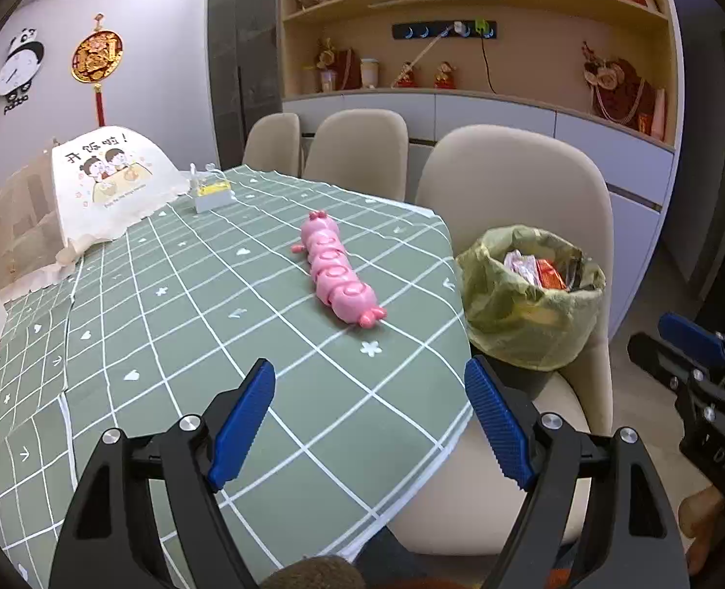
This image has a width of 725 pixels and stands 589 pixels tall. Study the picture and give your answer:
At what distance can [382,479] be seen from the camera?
124 mm

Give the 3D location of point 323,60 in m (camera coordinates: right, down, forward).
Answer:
(-0.215, -1.231, 1.211)

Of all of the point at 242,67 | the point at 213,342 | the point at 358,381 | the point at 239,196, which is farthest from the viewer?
the point at 242,67

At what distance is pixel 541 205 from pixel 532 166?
72mm

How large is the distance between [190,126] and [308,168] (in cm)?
134.3

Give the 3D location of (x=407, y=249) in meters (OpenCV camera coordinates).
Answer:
(0.045, -0.045, 0.296)

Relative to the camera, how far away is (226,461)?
0.067m

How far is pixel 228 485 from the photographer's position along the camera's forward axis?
4.63 inches

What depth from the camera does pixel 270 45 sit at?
1112 millimetres

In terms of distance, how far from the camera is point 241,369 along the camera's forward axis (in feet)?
0.591

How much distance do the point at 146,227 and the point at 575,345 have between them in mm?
704

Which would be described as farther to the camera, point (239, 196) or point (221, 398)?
point (239, 196)

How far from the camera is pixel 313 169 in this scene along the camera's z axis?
3.462 ft

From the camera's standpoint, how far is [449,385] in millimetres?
172

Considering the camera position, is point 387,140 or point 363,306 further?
point 387,140

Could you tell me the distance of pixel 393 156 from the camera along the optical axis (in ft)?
2.906

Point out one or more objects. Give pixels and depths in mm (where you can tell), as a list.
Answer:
- cartoon (109,181)
- pink caterpillar toy (337,269): 224 mm
- green checked tablecloth (226,318): 219 mm
- small box (211,196): 423 mm
- yellow-green bag (532,298): 333 mm

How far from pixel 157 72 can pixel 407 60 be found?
1628 mm
